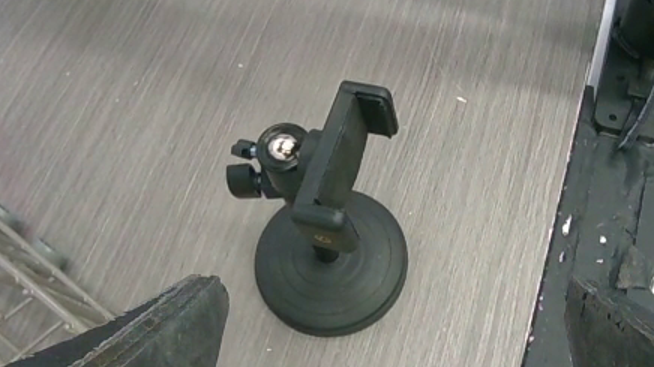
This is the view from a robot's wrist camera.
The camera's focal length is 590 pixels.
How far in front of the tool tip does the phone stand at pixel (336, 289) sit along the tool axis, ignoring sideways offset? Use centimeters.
14.4 cm
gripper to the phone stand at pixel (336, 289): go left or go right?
left
